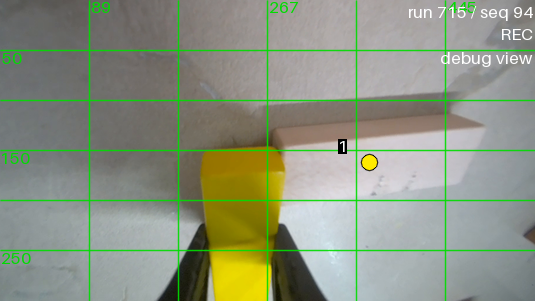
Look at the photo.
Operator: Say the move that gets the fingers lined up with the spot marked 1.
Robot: 51 mm to the right, 37 mm up.
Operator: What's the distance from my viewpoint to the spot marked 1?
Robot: 82 mm.
